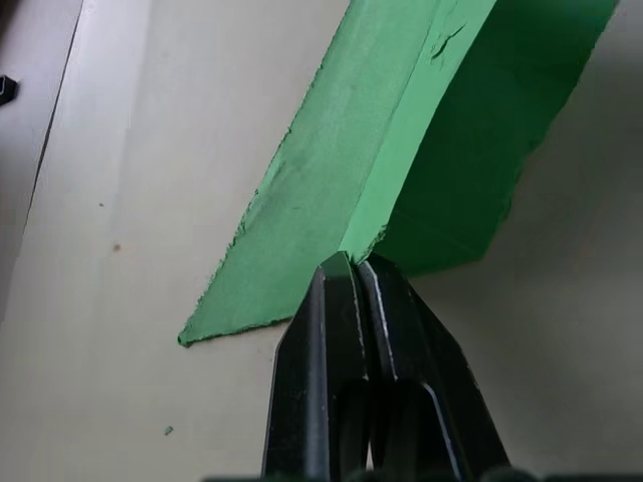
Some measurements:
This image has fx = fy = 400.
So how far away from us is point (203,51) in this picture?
~18.8 centimetres.
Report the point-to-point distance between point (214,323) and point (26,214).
~13.5 centimetres.
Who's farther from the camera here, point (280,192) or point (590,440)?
Point (280,192).
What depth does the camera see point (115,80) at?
~20.8 centimetres.
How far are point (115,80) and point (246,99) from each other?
~9.2 centimetres.
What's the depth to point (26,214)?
~19.6 centimetres.
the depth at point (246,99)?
~16.6 centimetres.
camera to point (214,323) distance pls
~13.3 centimetres.
